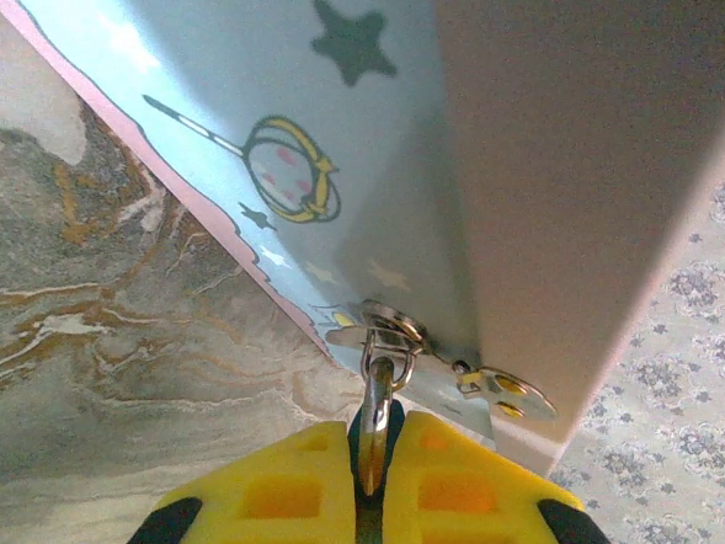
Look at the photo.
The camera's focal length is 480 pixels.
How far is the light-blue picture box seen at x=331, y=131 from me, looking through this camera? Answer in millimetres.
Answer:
54mm from the camera.
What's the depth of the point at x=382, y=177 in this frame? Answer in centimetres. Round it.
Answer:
Roughly 6cm.
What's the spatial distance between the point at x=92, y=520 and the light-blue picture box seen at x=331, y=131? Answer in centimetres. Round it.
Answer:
I get 9cm.
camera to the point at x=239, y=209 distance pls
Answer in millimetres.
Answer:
I'd say 84mm.
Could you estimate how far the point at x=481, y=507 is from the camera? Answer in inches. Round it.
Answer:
The depth is 3in.
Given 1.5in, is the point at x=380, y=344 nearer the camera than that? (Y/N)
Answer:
N
